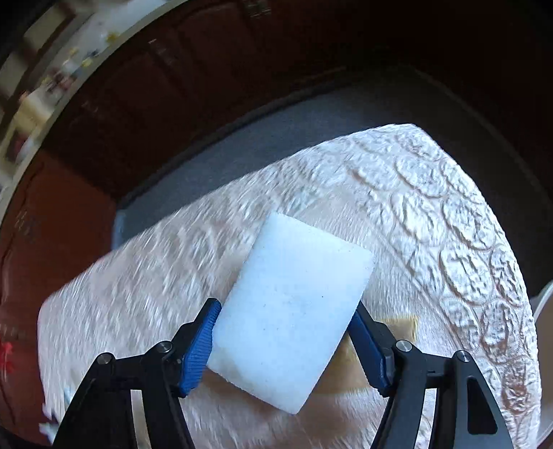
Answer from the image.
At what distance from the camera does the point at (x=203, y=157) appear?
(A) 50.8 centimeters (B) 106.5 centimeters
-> B
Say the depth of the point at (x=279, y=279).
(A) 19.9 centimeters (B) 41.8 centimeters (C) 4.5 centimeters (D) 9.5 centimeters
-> D
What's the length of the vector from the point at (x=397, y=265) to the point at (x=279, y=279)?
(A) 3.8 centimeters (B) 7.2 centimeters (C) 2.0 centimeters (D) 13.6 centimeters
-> B
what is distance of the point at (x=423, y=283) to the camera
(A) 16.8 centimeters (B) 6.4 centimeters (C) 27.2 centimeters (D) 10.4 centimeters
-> D
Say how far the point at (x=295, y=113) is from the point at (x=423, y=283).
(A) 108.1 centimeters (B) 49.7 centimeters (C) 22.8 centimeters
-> A
